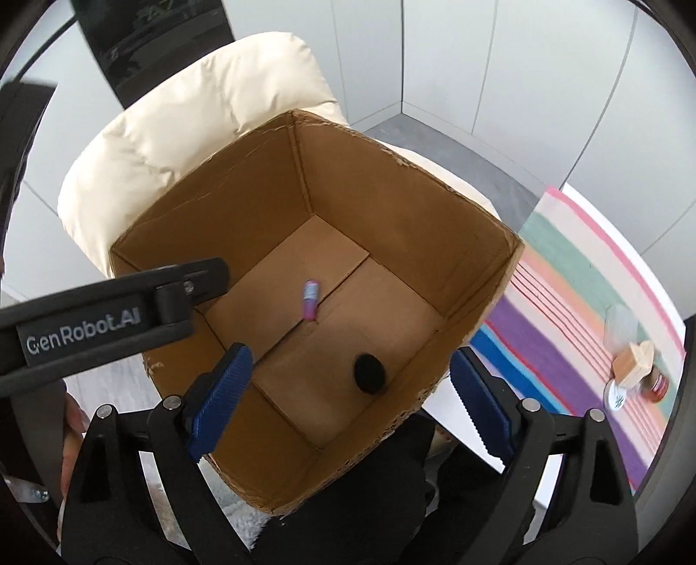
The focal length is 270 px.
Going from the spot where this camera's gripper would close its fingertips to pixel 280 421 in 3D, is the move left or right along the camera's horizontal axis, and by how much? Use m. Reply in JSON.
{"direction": "left", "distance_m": 0.090}

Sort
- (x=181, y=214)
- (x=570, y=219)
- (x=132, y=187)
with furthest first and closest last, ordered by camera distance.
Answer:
(x=570, y=219) > (x=132, y=187) > (x=181, y=214)

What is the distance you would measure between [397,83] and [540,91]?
28.32 inches

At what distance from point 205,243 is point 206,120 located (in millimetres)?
214

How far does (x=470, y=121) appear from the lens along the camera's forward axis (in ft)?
3.19

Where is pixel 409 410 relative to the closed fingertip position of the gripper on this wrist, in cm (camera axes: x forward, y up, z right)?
(1.1, -4.3, 3.4)

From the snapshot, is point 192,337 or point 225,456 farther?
point 192,337

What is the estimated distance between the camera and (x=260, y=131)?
0.27 meters

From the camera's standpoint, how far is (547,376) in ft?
0.91

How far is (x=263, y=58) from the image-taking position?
0.32 m

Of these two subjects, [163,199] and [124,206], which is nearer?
[163,199]

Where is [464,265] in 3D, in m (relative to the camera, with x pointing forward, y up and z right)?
(0.258, 0.009, 0.119)

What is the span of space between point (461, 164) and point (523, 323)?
0.97m

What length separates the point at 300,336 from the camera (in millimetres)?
376

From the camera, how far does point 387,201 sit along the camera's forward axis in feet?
0.94

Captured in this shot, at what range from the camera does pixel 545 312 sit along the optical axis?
0.32 meters

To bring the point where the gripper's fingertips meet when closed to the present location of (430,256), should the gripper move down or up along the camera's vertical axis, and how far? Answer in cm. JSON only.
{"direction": "up", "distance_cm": 5.7}

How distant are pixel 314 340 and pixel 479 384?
0.31 metres

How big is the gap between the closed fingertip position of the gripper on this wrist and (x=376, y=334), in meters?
0.25

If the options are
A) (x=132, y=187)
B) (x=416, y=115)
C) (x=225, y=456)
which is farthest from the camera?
(x=416, y=115)

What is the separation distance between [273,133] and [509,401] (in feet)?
1.10

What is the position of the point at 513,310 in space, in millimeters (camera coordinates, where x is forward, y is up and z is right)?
(324, -51, 232)

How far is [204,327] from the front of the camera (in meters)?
0.36

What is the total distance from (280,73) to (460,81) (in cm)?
91.9

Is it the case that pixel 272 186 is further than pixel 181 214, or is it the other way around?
pixel 272 186

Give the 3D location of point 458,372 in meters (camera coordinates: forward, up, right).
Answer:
(0.102, -0.042, 0.047)

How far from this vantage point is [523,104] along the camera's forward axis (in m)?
0.70
